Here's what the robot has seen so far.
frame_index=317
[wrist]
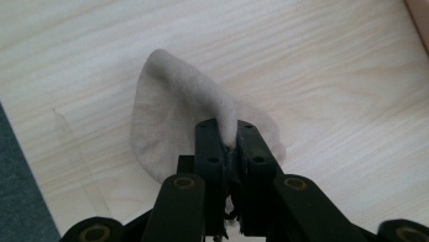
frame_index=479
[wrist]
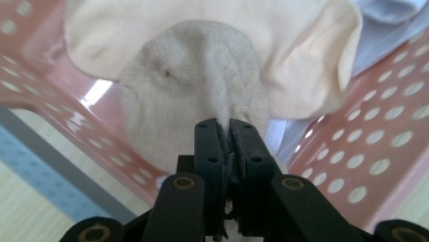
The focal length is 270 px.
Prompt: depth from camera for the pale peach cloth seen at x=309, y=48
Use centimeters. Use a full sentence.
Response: The pale peach cloth seen at x=309, y=48 has a depth from the camera of 16.6 centimetres.

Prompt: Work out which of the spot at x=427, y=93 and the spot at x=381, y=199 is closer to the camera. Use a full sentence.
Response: Out of the spot at x=427, y=93 and the spot at x=381, y=199, closest to the camera is the spot at x=381, y=199.

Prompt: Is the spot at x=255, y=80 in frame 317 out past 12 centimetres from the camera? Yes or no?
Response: yes

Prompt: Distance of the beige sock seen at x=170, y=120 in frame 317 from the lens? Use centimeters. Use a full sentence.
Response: Looking through the camera, the beige sock seen at x=170, y=120 in frame 317 is about 16.7 centimetres away.

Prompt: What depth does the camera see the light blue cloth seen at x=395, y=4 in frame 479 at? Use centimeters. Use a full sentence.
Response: The z-distance from the camera to the light blue cloth seen at x=395, y=4 in frame 479 is 15.5 centimetres.

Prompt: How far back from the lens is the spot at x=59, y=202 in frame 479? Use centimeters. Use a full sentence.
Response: The camera sees the spot at x=59, y=202 in frame 479 at a depth of 9.5 centimetres.

